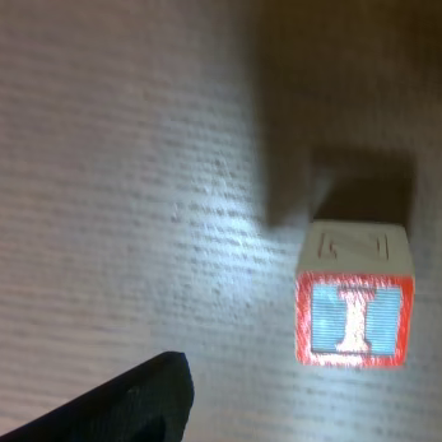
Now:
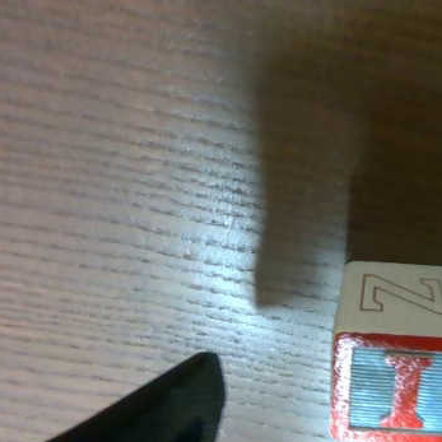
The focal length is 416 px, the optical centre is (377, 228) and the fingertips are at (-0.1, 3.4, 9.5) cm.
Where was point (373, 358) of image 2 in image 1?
[329, 294]
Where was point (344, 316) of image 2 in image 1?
[305, 263]
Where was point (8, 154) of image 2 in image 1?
[13, 131]
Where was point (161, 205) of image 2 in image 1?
[149, 176]
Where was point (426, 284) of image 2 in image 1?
[373, 237]
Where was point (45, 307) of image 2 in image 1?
[49, 266]
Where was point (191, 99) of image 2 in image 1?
[175, 85]
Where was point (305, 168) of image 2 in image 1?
[276, 144]
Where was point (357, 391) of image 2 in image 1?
[317, 321]
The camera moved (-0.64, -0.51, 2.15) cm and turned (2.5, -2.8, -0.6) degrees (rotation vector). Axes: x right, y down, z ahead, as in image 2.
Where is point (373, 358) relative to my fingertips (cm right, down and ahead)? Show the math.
Match in image 1: (329, 294)
Lens distortion: small
Without the rotation = (329, 294) rotated by (-2.5, 2.8, 0.6) degrees = (348, 312)
Disparity in y = 312 - 358 = -46 px
Pixels from centre = 312 - 228 = 84 px
Depth = (focal length × move down - pixels from centre × move ahead) / disparity = (416 × (-0.51) - 84 × 2.15) / (-46) = (-212.16 - 180.6) / (-46) = -392.76 / (-46) = 8.5 cm
Right of the camera = (x - centre x) × depth / focal length = (373 - 377) × 8.5 / 416 = -0.1 cm
Down from the camera = (y - centre y) × depth / focal length = (358 - 228) × 8.5 / 416 = 2.7 cm
From the fingertips = (right, down, depth) - fingertips = (-0.1, 2.7, 8.5) - (-0.1, 3.4, 9.5) = (0.0, -0.7, -1.0) cm
Would the fingertips close on that exact spot? maybe
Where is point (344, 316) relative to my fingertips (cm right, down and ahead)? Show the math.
Match in image 1: (305, 263)
Lens distortion: small
Without the rotation = (305, 263) rotated by (-2.5, 2.8, 0.6) degrees = (325, 280)
Disparity in y = 280 - 316 = -36 px
Pixels from centre = 280 - 228 = 52 px
Depth = (focal length × move down - pixels from centre × move ahead) / disparity = (416 × (-0.51) - 52 × 2.15) / (-36) = (-212.16 - 111.8) / (-36) = -323.96 / (-36) = 9.0 cm
Right of the camera = (x - centre x) × depth / focal length = (344 - 377) × 9.0 / 416 = -0.7 cm
Down from the camera = (y - centre y) × depth / focal length = (316 - 228) × 9.0 / 416 = 1.9 cm
From the fingertips = (right, down, depth) - fingertips = (-0.7, 1.9, 9.0) - (-0.1, 3.4, 9.5) = (-0.6, -1.5, -0.5) cm
Would the fingertips close on that exact spot? maybe
